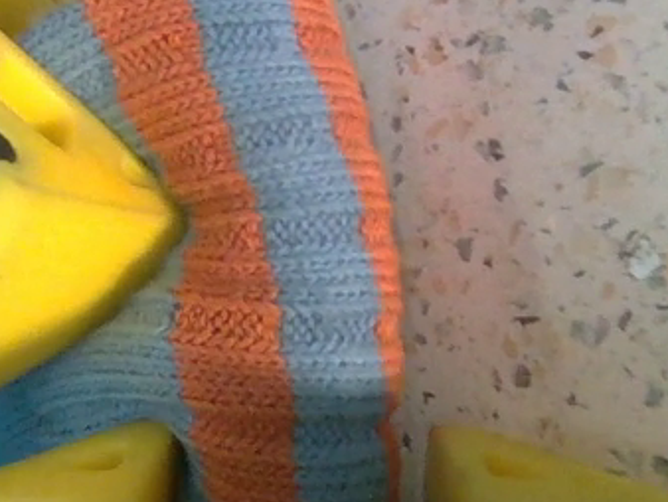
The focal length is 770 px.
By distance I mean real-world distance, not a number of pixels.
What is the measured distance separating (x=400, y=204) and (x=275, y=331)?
3.0cm

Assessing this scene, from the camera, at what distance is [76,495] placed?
0.073 meters

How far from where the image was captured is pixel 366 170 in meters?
0.084

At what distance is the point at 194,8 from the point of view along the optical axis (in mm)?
81

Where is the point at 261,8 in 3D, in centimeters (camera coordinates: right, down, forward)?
(-0.8, -2.6, 8.2)

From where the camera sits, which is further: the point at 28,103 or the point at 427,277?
the point at 427,277

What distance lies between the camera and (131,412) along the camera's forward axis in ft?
0.287

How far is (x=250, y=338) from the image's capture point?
0.259 feet

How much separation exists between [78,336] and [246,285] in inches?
0.88

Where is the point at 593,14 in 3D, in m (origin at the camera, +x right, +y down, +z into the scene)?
(0.029, -0.026, 0.085)

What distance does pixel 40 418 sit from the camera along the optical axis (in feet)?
0.326

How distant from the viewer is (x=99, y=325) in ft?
0.291

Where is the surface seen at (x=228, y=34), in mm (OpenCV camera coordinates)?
(-11, -23, 81)

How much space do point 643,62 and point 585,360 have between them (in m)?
0.033

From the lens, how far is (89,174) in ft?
0.244

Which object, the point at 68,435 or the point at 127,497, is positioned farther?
the point at 68,435

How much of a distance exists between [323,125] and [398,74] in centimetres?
2.2

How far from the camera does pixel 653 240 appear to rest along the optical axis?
0.084m

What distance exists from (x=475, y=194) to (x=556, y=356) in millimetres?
21

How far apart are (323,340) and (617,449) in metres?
0.036
